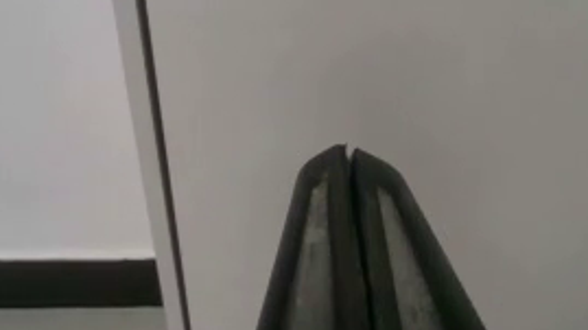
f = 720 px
**Question:** How do point (173, 27) and point (578, 178) compare, which is closer to the camera? Use a full sentence.
**Answer:** Checking point (173, 27) against point (578, 178), the one with less depth is point (173, 27).

**Question:** In the actual world, point (1, 302) is how far from point (447, 199), in inches? Use a full sentence.
**Answer:** The distance of point (1, 302) from point (447, 199) is about 21.6 inches.

**Question:** Am I right that point (447, 199) is closer to the camera than point (1, 64), or not? True or false?
**Answer:** True

